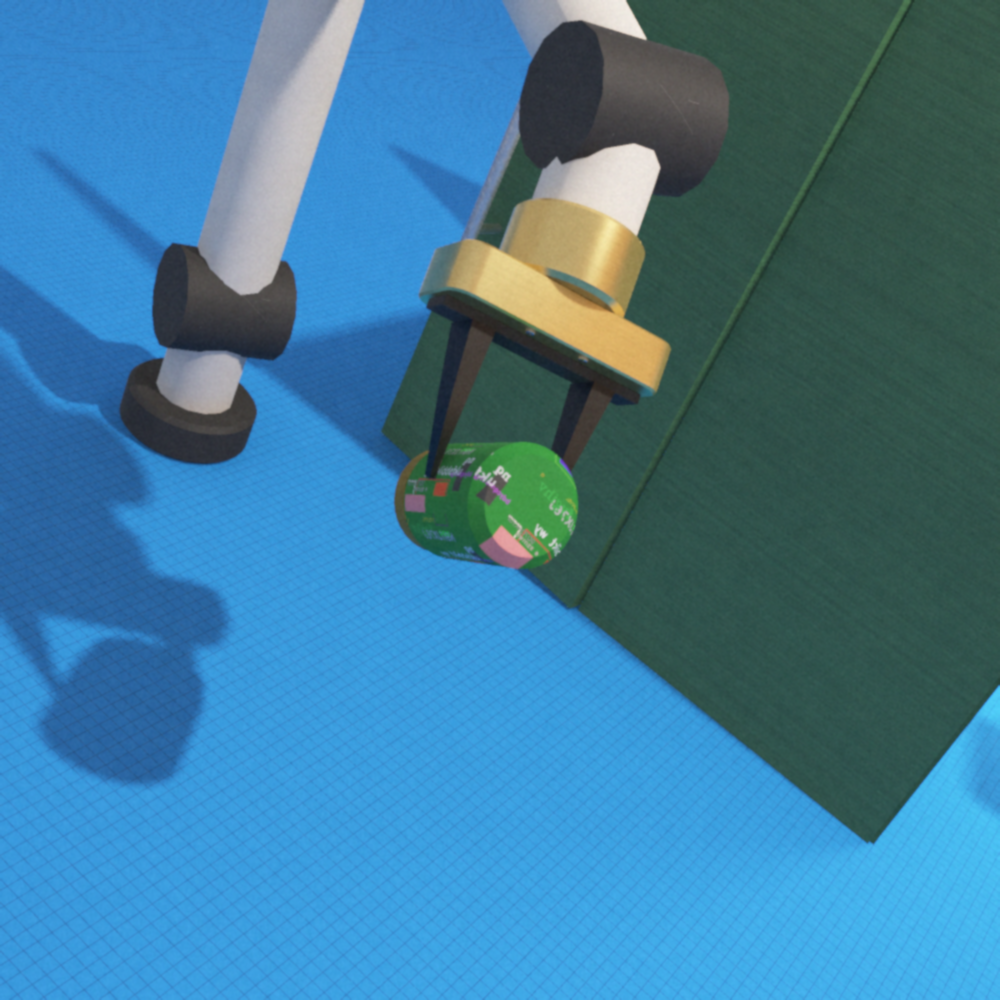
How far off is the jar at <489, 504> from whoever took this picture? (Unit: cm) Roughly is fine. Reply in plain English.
It's about 65 cm away.
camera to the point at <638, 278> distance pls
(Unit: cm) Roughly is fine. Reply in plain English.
The depth is 99 cm.
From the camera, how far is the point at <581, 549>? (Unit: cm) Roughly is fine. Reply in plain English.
107 cm.
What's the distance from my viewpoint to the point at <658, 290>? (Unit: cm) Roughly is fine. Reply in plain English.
The camera is 98 cm from the point at <658, 290>.
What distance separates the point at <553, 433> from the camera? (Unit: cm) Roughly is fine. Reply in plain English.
Its depth is about 107 cm.
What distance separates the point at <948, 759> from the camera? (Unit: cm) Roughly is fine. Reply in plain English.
Approximately 113 cm.
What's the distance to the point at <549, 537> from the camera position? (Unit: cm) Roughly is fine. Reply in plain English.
Around 67 cm.
